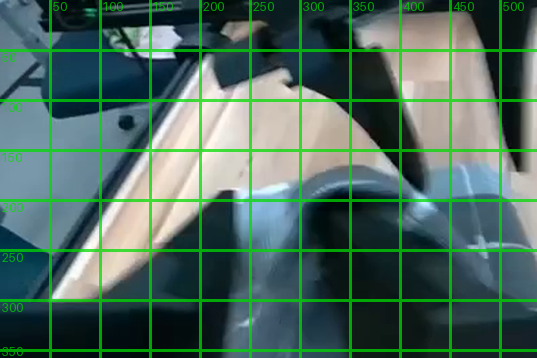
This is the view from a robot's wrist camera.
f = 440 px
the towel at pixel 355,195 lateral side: right
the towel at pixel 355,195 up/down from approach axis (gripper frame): 0.7 cm up
